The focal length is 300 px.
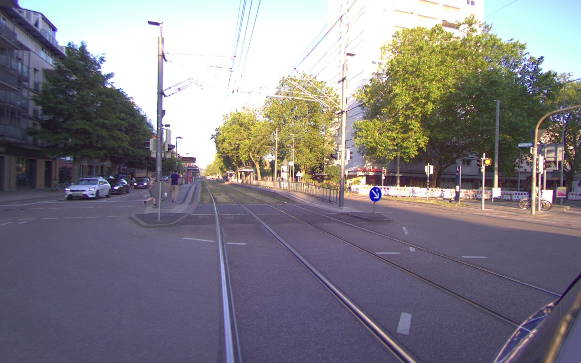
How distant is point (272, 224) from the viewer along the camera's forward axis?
31.3 feet

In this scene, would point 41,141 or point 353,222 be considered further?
point 41,141

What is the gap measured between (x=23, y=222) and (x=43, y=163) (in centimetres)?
2995

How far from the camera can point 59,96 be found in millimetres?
27446

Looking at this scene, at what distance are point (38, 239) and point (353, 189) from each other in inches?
1490

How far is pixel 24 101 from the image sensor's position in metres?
27.0

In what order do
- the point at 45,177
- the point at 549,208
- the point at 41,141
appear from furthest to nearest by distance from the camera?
the point at 45,177 → the point at 41,141 → the point at 549,208

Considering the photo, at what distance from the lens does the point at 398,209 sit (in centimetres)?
1637

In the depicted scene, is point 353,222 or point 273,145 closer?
point 353,222

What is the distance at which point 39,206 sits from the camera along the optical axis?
14.5 m

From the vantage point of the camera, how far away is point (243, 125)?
70.6m

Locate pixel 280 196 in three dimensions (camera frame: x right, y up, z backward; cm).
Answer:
(-44, -143, -2404)

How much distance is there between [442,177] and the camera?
49.5m

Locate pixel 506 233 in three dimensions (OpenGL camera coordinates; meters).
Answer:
(6.58, -1.58, -8.98)

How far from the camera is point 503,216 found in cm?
1420

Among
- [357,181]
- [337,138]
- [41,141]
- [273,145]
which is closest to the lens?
[41,141]

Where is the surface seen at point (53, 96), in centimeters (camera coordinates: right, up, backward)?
(-2085, 700, -2684)

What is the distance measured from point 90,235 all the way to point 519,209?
22260mm

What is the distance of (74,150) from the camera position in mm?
28999

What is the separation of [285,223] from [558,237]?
781cm

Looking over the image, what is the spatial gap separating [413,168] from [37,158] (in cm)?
5420

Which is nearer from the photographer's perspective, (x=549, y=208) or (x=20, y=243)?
(x=20, y=243)

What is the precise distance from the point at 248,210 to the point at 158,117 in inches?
238
